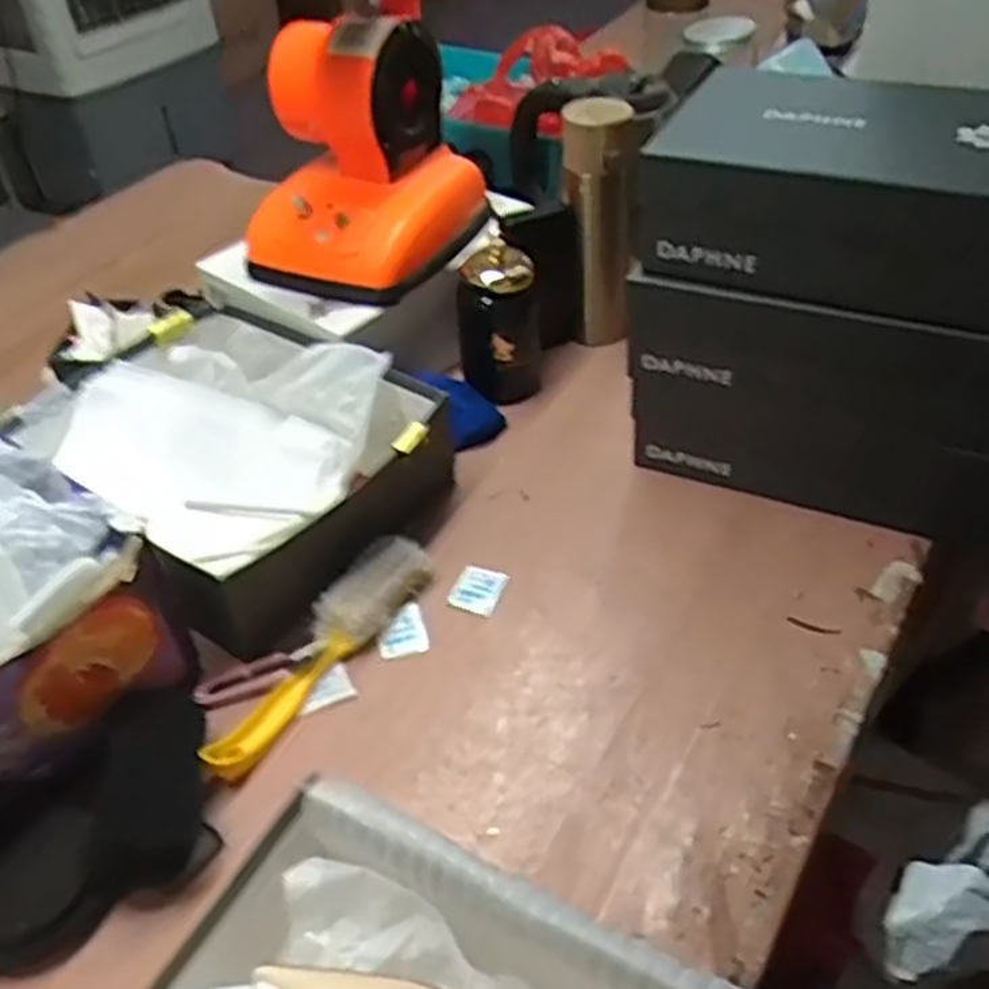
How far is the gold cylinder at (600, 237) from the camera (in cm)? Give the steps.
Opposite edges: (598, 97), (598, 345)
Real size parallel to the image plane ≈ 24.4 cm
Size in the image = 345 - 97 = 248 px
Focal length ≈ 930 px
Distance = focal length × real size / size in the image = 930 × 24.4 / 248 = 91.5 cm
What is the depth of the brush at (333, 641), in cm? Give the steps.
Opposite edges: (417, 543), (206, 767)
Real size parallel to the image plane ≈ 22.9 cm
Size in the image = √((417 - 206)² + (767 - 543)²) = 308 px
Distance = focal length × real size / size in the image = 930 × 22.9 / 308 = 69.1 cm
